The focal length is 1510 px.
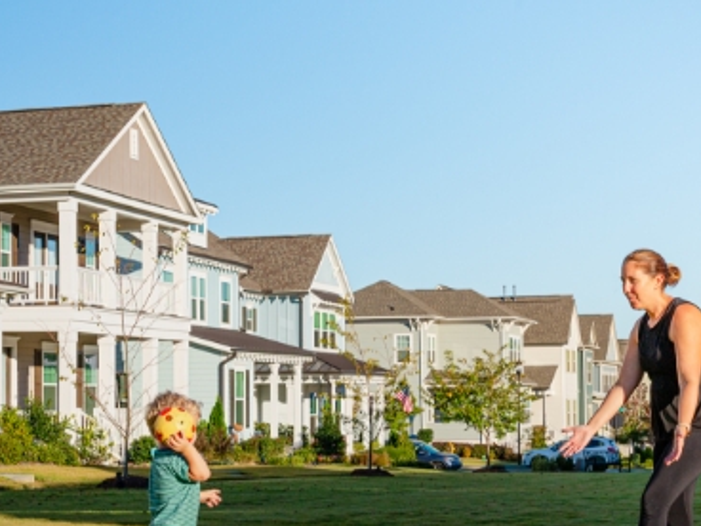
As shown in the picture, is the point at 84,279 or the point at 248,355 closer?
the point at 84,279

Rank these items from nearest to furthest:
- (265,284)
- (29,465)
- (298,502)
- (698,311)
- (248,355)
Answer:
(698,311) → (298,502) → (29,465) → (248,355) → (265,284)

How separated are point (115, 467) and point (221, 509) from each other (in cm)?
1667

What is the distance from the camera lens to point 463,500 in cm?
2143

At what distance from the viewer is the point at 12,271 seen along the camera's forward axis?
119ft

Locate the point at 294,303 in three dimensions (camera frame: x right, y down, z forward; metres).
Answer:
(-2.19, 1.60, 59.15)

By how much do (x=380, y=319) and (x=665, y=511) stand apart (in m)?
64.0

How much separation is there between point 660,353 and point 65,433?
28504 millimetres

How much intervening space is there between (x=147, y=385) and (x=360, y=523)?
26715mm

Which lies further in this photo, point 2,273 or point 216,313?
point 216,313

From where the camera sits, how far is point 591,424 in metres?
8.09

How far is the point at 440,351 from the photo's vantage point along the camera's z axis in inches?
3058

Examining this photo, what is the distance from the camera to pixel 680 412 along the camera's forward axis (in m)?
8.16

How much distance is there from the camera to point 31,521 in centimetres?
1582

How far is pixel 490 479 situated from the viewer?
32.8 meters

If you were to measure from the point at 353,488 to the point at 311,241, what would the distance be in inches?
1401

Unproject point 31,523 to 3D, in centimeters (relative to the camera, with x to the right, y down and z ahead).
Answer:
(-324, 264, 1543)

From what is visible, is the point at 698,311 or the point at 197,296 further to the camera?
the point at 197,296

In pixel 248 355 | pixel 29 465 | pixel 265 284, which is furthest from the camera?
pixel 265 284

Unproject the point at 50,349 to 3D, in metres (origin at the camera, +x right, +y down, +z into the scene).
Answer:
(-7.74, 2.24, 39.14)

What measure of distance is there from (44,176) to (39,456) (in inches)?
269

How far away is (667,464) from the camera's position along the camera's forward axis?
8266mm

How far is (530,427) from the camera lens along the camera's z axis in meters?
78.2
